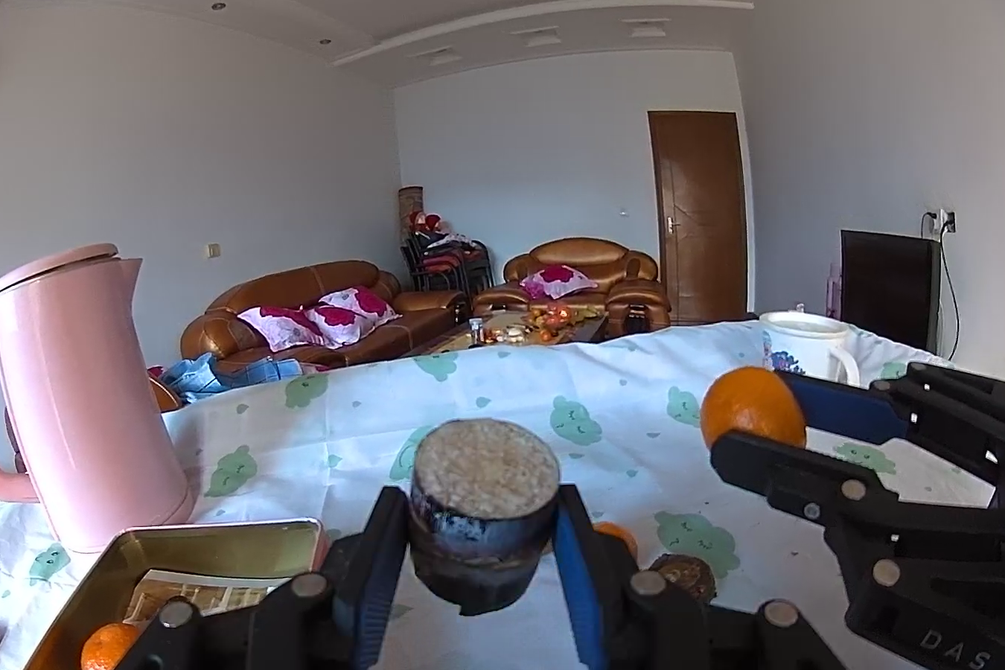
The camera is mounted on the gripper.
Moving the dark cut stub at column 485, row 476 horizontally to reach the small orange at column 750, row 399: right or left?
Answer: right
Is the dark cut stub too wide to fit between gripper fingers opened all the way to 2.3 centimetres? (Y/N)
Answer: Y
